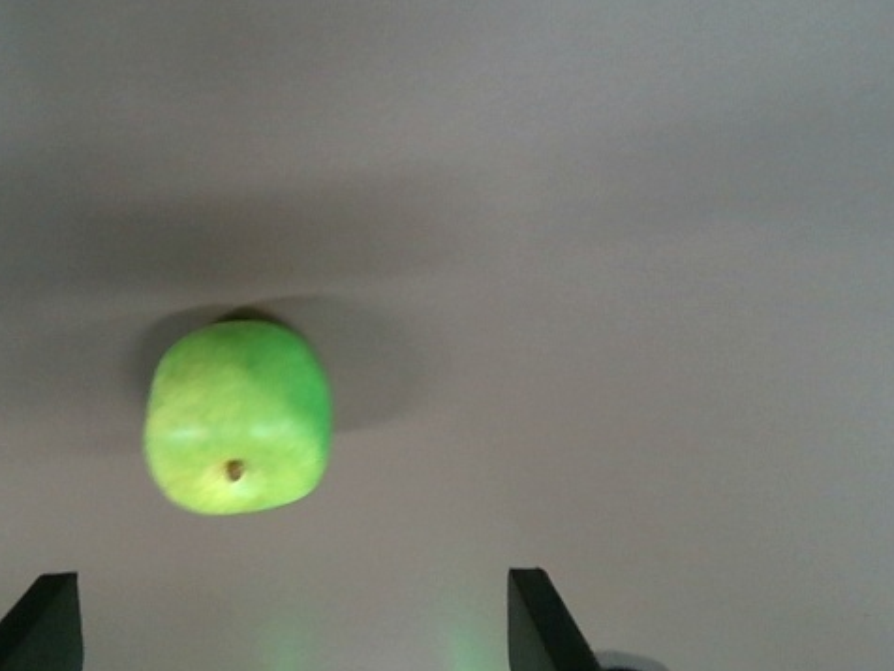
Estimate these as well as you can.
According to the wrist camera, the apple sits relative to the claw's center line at 19 mm up.
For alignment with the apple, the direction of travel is left.
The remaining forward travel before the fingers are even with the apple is 115 mm.
